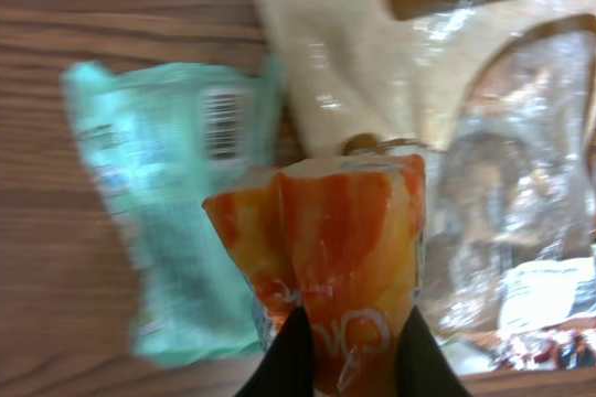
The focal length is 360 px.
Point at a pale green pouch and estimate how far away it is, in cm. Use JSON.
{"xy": [176, 120], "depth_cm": 13.1}
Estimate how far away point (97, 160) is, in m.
0.133
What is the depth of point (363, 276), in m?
0.069
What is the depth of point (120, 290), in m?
0.178
